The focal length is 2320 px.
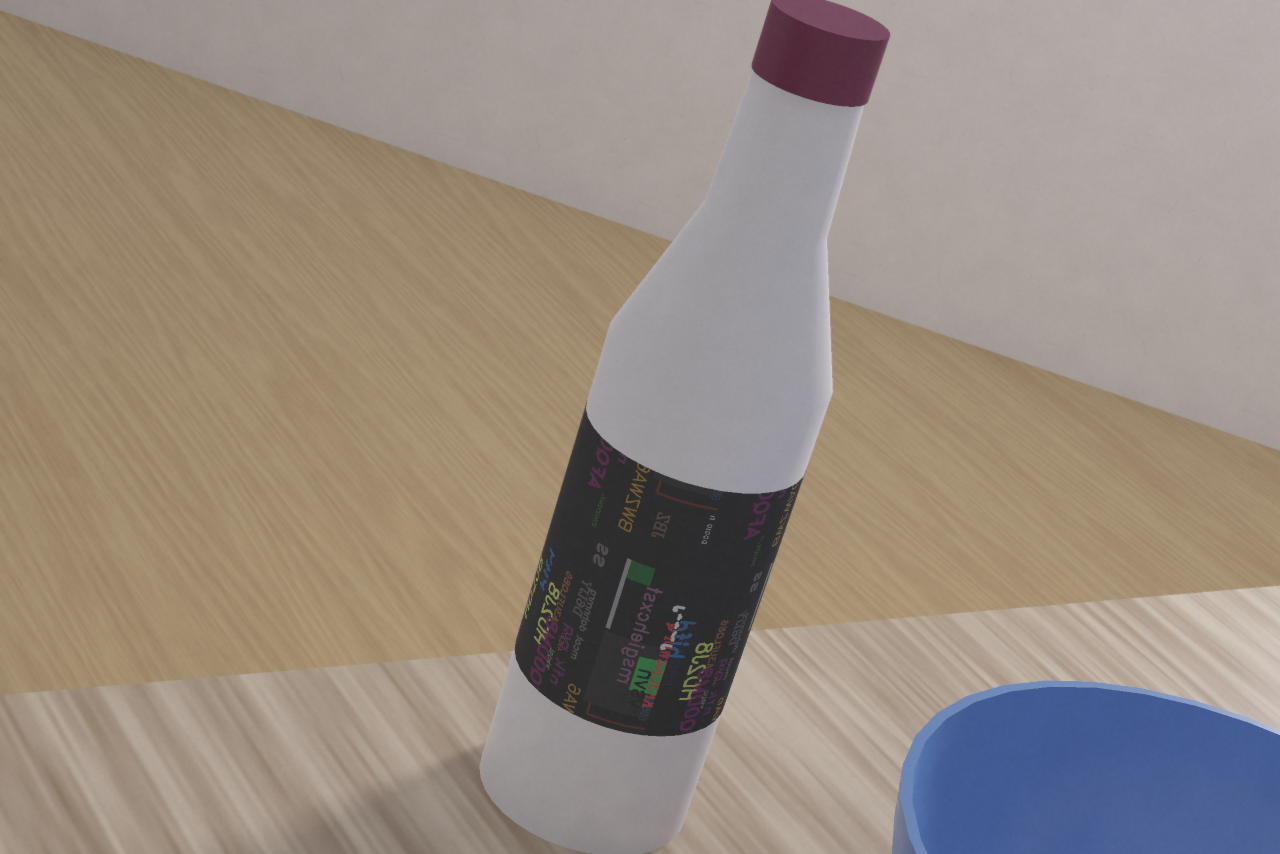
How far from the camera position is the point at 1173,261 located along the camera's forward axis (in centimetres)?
361.3

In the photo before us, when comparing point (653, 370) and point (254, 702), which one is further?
point (254, 702)

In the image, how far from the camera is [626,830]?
2.055ft

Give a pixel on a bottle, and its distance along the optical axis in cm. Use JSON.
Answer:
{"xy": [686, 465], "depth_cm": 57.7}

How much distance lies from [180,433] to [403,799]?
2163 mm

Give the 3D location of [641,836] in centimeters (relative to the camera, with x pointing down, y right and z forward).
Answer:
(11.1, 0.0, 63.0)

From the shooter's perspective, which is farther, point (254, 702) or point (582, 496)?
point (254, 702)

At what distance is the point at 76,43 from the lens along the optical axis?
150.87 inches

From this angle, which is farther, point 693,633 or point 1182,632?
point 1182,632

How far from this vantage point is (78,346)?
2.860 m

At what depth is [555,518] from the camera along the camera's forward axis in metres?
0.613

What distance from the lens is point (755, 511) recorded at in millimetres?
588

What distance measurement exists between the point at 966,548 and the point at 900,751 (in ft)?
7.720

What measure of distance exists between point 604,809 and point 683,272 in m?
0.150

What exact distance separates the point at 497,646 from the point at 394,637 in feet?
0.379

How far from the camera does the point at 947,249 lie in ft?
12.080

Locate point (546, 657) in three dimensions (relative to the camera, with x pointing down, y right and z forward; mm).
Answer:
(61, -25, 613)

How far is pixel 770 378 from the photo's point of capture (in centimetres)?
57.2
